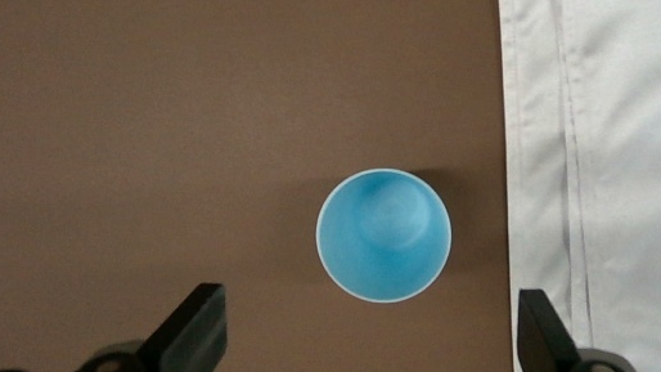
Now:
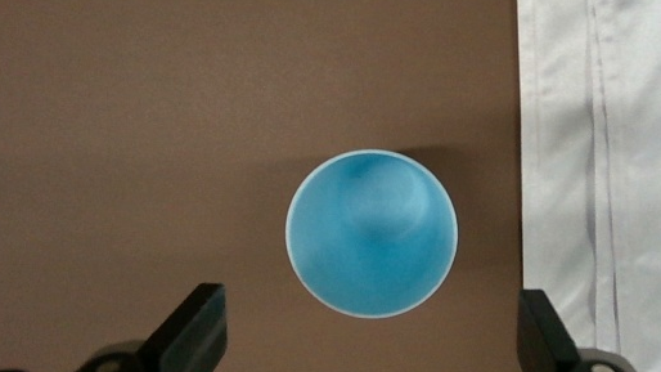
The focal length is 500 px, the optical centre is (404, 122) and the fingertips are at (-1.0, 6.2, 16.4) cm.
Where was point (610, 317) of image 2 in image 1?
[583, 313]
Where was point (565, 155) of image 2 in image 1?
[543, 175]
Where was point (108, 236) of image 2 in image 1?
[155, 246]
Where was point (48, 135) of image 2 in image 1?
[107, 162]
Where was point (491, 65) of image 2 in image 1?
[481, 101]
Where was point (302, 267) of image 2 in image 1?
[329, 263]
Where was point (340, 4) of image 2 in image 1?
[357, 52]
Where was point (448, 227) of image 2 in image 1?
[444, 234]
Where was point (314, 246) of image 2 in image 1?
[338, 250]
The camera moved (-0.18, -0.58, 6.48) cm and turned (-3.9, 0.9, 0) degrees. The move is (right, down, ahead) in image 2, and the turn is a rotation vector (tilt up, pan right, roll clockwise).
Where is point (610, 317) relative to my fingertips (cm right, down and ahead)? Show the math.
Match in image 1: (583, 313)
Lens distortion: small
With the camera's turn undone = (583, 313) rotated by (3.9, -0.9, 0) degrees = (570, 274)
Parallax in y = 274 - 317 = -43 px
Pixels from centre = 274 - 122 = 152 px
Depth = (focal length * move down - pixels from centre * move ahead) / parallax = (500 * (-0.58) - 152 * 6.48) / (-43) = (-290 - 984.96) / (-43) = -1274.96 / (-43) = 29.7 cm
Right of the camera = (x - centre x) * depth / focal length = (610 - 404) * 29.7 / 500 = 12.2 cm
Down from the camera = (y - centre y) * depth / focal length = (317 - 122) * 29.7 / 500 = 11.6 cm
From the fingertips = (right, down, depth) - fingertips = (12.2, 11.6, 29.7) - (-1.0, 6.2, 16.4) = (13.2, 5.4, 13.3) cm
Between the fingers? no
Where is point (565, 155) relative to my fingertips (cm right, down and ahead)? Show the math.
Match in image 1: (543, 175)
Lens distortion: small
With the camera's turn undone = (543, 175) rotated by (3.9, -0.9, 0) degrees = (534, 141)
Parallax in x = 534 - 565 = -31 px
Pixels from centre = 534 - 404 = 130 px
Depth = (focal length * move right - pixels from centre * move ahead) / parallax = (500 * (-0.18) - 130 * 6.48) / (-31) = (-90 - 842.4) / (-31) = -932.4 / (-31) = 30.1 cm
Right of the camera = (x - centre x) * depth / focal length = (565 - 404) * 30.1 / 500 = 9.7 cm
Down from the camera = (y - centre y) * depth / focal length = (155 - 122) * 30.1 / 500 = 2.0 cm
From the fingertips = (right, down, depth) - fingertips = (9.7, 2.0, 30.1) - (-1.0, 6.2, 16.4) = (10.7, -4.2, 13.7) cm
Between the fingers? no
